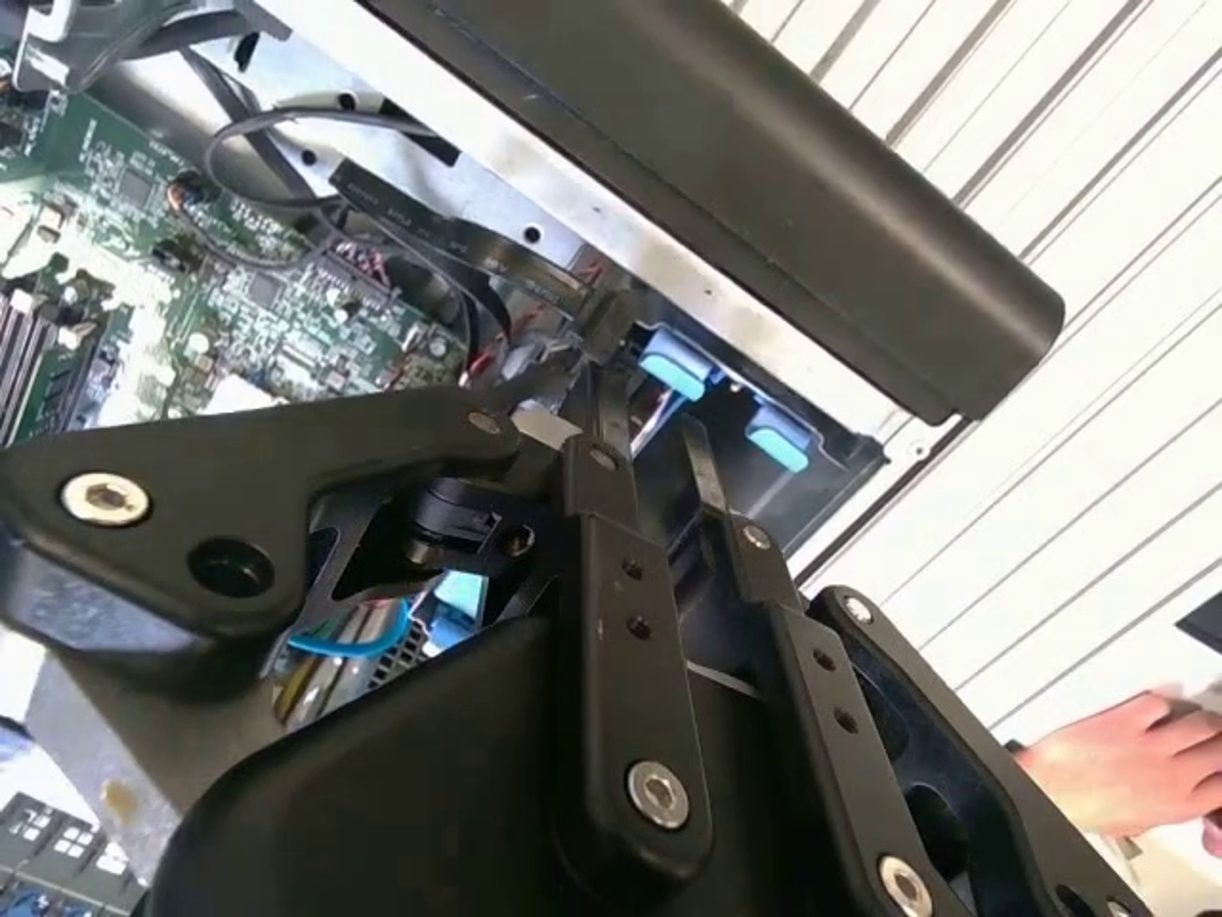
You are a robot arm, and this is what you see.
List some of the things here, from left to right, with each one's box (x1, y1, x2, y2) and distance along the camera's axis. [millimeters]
green circuit board: [0, 96, 464, 441], 323 mm
black cable: [126, 11, 252, 59], 184 mm
black cable: [172, 201, 332, 271], 299 mm
black cable: [181, 50, 313, 197], 287 mm
black cable: [202, 107, 435, 210], 206 mm
black cable: [462, 296, 481, 371], 309 mm

